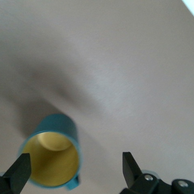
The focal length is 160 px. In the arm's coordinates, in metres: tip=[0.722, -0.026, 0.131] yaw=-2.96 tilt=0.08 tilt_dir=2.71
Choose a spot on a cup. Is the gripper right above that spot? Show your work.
Cup: at (52, 155)
Spot straight below the gripper: (76, 118)
Offset right in the image ≈ -0.044 m
Offset up in the image ≈ -0.061 m
Image right, in the arm's axes = (cos(yaw), sin(yaw)) = (cos(-2.96), sin(-2.96)) = (-0.984, -0.181)
Image up, in the arm's axes = (-sin(yaw), cos(yaw)) = (0.181, -0.984)
Move = offset right × image right + offset up × image up = -0.044 × (-0.984, -0.181) + (-0.061) × (0.181, -0.984) = (0.032, 0.068) m
New position = tip + move = (0.722, -0.026) + (0.032, 0.068) = (0.754, 0.042) m
Distance to move = √(0.032² + 0.068²) = 0.075 m
Lined up (within 0.02 m)? 0.075 ≥ 0.02, so no
